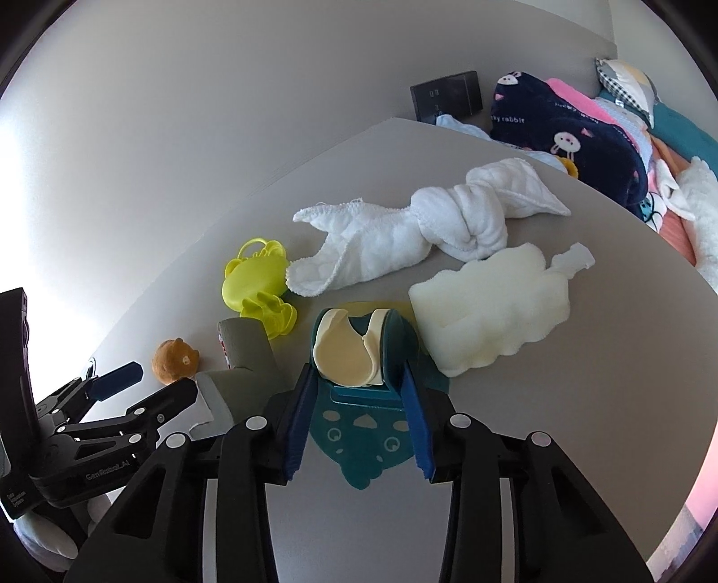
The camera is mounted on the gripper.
Prompt: depth of the spot at pixel [146, 265]
Round it. Spell it out.
Response: twenty-six centimetres

Prompt: Estimate the camera's range to the spot at pixel [257, 122]. Round it. Spell it out.
Response: twenty-five centimetres

Prompt: The spot at pixel [472, 305] is how far from the spot at pixel [197, 453]? Round it. Spell it out.
Response: twelve centimetres

Prompt: Tell me the distance between the spot at pixel [188, 211] and the spot at pixel [532, 125]. Round it. Spell it out.
Response: fifty-one centimetres

Prompt: How far away from the viewer does the spot at pixel [532, 125] sit? Round it. Spell it out.
Response: thirty-one centimetres

Prompt: Estimate depth: the spot at pixel [197, 453]. Round it. Spell it out.
Response: six centimetres

